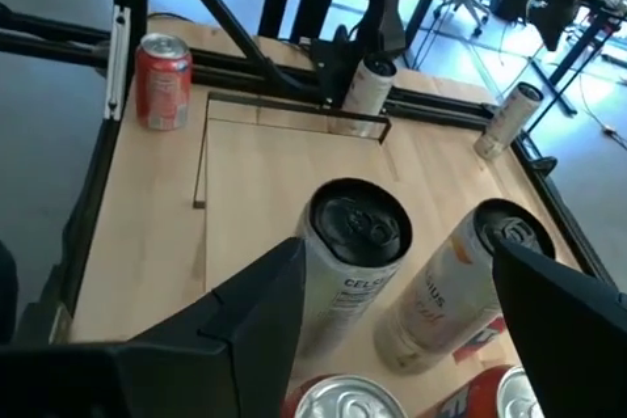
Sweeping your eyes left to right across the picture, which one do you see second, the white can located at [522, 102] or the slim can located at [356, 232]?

The white can.

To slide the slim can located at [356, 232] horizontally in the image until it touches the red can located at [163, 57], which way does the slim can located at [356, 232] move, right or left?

Left.

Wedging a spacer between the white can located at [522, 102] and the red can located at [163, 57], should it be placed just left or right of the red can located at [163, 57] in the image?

Right.

